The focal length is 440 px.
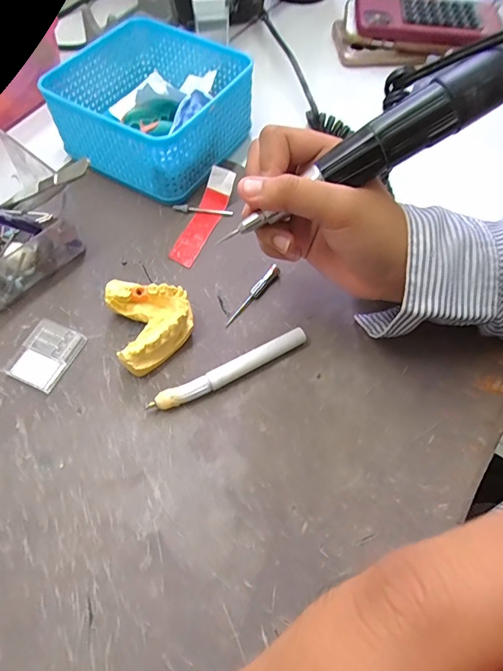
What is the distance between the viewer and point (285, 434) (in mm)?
272

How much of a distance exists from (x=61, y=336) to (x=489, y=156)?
30.70 inches

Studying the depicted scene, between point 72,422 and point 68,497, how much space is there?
45 millimetres

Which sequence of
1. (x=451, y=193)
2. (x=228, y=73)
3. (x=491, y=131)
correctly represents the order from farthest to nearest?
(x=451, y=193) → (x=491, y=131) → (x=228, y=73)

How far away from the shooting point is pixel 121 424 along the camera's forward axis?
0.273 m

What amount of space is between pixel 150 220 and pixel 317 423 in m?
0.209

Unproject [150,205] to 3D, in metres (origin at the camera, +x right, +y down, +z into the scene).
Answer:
(-0.084, -0.108, 0.363)

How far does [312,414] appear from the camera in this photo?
0.278m

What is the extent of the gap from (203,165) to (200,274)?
9.8 cm

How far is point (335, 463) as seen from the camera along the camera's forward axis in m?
0.265

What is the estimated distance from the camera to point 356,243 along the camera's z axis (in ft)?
0.763

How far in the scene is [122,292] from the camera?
0.954 feet

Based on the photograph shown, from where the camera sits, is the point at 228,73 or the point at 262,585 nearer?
the point at 262,585

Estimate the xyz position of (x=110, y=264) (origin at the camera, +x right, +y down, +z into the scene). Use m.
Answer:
(-0.107, -0.054, 0.331)

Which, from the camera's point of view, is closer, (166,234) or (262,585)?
(262,585)

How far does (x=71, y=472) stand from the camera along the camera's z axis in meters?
0.259

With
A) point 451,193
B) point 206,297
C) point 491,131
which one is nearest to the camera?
point 206,297

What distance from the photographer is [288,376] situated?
0.292m

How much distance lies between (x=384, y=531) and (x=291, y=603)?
0.065m

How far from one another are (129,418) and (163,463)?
0.119 feet

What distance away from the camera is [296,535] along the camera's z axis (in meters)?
0.246

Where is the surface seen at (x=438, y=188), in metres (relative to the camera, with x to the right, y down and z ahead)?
(0.385, -0.302, 0.896)

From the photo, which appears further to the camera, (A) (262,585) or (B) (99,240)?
(B) (99,240)
